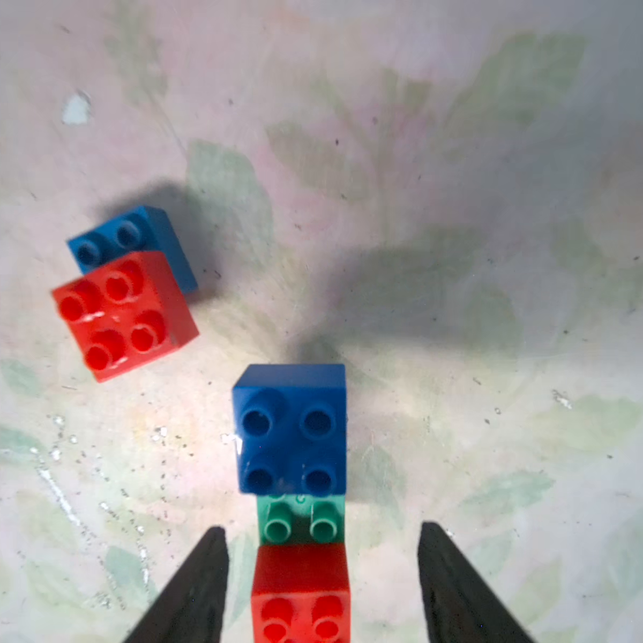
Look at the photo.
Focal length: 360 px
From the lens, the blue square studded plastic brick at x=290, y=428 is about 10.0 centimetres away.
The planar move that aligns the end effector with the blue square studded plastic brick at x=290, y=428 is 0.7 centimetres to the left and 2.1 centimetres up.
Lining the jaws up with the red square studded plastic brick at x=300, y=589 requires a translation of 0.5 centimetres to the left and 3.1 centimetres down.
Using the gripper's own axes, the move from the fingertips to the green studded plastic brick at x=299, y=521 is 0.6 centimetres to the left, 2.6 centimetres down and 2.4 centimetres forward.
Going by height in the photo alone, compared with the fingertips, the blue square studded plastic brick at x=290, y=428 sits higher.
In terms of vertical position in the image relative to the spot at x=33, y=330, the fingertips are further down.
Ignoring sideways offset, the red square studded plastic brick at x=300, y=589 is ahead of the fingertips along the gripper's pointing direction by 0.5 centimetres.
